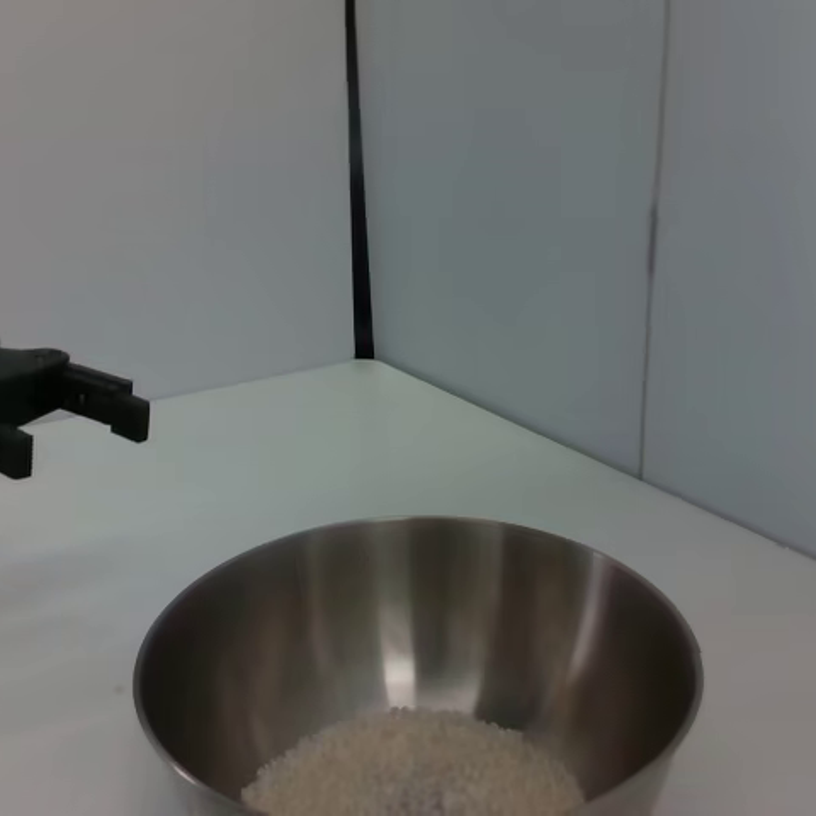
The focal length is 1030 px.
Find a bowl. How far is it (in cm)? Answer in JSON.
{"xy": [420, 663], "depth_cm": 51.2}
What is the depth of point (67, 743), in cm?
50.2
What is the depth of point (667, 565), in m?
0.644
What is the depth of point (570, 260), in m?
0.779
